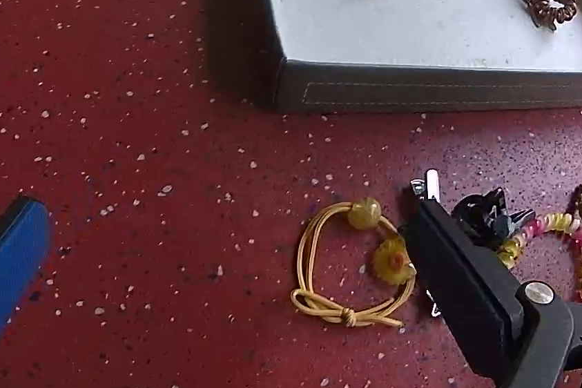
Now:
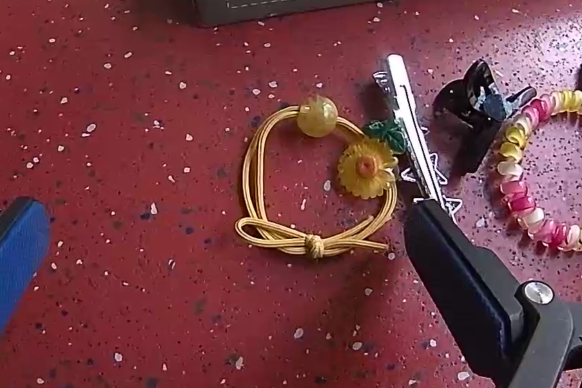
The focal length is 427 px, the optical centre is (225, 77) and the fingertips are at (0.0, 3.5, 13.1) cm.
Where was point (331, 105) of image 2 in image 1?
[376, 206]
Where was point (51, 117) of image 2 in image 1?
[127, 170]
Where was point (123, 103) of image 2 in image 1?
[199, 172]
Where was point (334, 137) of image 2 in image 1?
[374, 230]
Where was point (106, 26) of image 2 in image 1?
[184, 92]
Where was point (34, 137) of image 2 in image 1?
[109, 186]
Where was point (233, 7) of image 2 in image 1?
[306, 103]
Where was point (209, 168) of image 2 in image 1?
[270, 243]
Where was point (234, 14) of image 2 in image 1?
[304, 108]
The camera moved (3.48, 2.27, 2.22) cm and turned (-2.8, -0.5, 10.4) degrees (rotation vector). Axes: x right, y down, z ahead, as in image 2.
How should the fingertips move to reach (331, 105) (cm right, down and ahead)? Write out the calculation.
In image 1: (376, 206)
Lens distortion: too large to triangulate
Estimated depth ≈ 13.6 cm
Right of the camera = (x - centre x) × depth / focal length = (331 - 225) × 13.6 / 427 = 3.4 cm
Down from the camera = (y - centre y) × depth / focal length = (105 - 77) × 13.6 / 427 = 0.9 cm
Offset = (right, down, depth) - fingertips = (3.4, 0.9, 13.6) - (0.0, 3.5, 13.1) = (3.4, -2.6, 0.5) cm
Between the fingers? no
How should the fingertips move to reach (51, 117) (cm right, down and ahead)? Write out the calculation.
In image 1: (127, 170)
Lens distortion: too large to triangulate
Estimated depth ≈ 15.7 cm
Right of the camera ≈ -6.8 cm
Down from the camera ≈ 1.5 cm
Offset = (right, down, depth) - fingertips = (-6.8, 1.5, 15.7) - (0.0, 3.5, 13.1) = (-6.8, -2.0, 2.6) cm
Between the fingers? no
